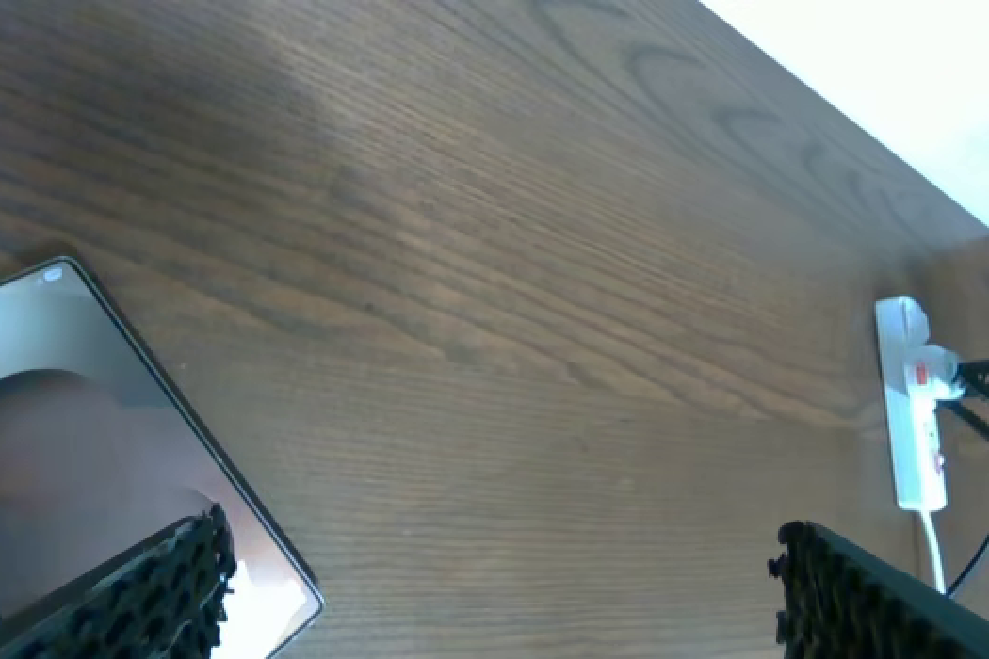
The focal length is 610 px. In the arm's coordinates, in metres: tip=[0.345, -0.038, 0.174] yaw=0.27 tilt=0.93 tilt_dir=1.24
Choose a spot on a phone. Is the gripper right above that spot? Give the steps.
Phone: at (68, 458)
Going straight down, the gripper lands at: (230, 523)
Offset right in the picture ≈ -0.055 m
Offset up in the picture ≈ 0.022 m
Picture right, in the arm's axes = (cos(yaw), sin(yaw)) = (cos(0.27), sin(0.27)) = (0.964, 0.267)
Picture up, in the arm's axes = (-sin(yaw), cos(yaw)) = (-0.267, 0.964)
Move = offset right × picture right + offset up × picture up = -0.055 × (0.964, 0.267) + 0.022 × (-0.267, 0.964) = (-0.059, 0.007) m
New position = tip + move = (0.345, -0.038) + (-0.059, 0.007) = (0.286, -0.031) m
Distance to move = √((-0.059)² + 0.007²) = 0.059 m
Lined up (within 0.02 m)? 0.059 ≥ 0.02, so no
